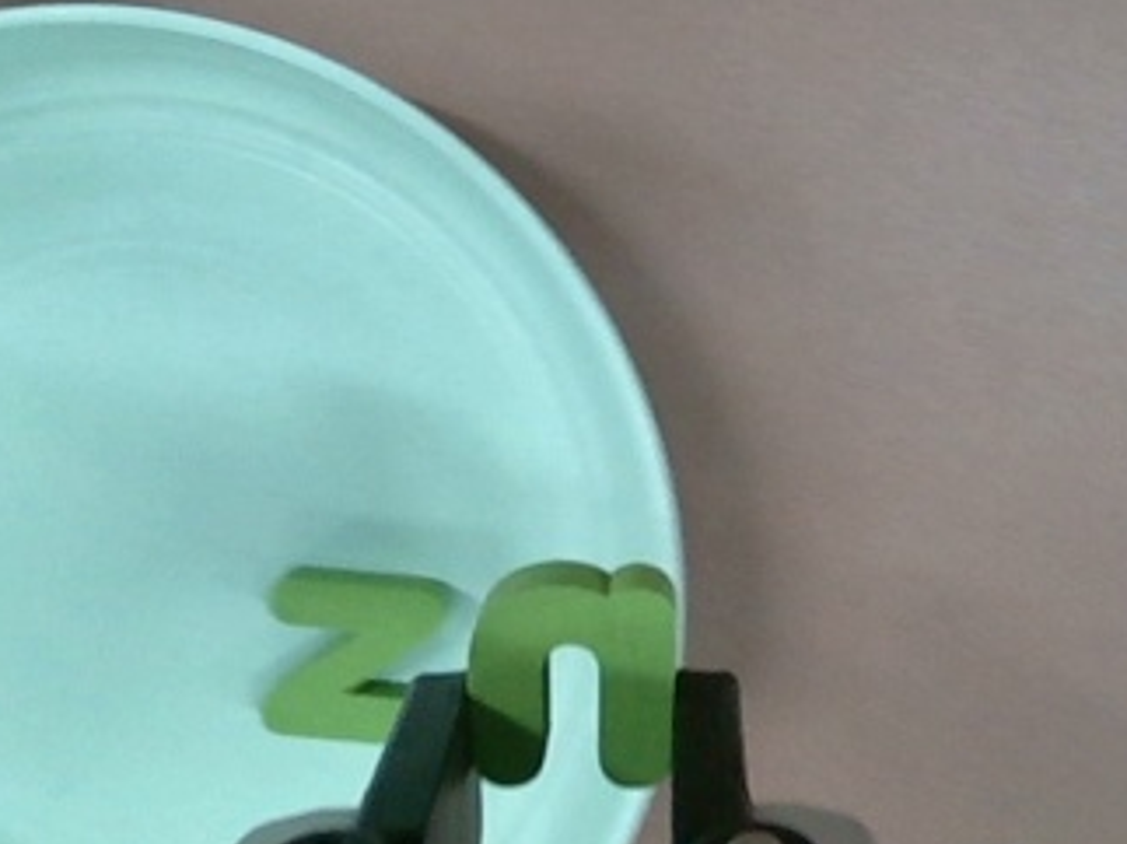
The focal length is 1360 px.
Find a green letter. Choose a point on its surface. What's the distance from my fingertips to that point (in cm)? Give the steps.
Where the fingertips would meet: at (572, 744), depth ≈ 16.4 cm
Green letter: at (341, 698), depth ≈ 24.0 cm
Forward = object depth - fingertip depth = 24.0 - 16.4 = 7.6 cm
Right of the fingertips ≈ -4.6 cm
Down from the fingertips ≈ 2.0 cm
Distance = sqrt(forward^2 + right^2 + down^2) = sqrt(7.6^2 + (-4.6)^2 + 2.0^2) = 9.1 cm
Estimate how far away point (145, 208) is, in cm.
24.6
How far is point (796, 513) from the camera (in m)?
0.25
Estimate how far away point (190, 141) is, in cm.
24.3
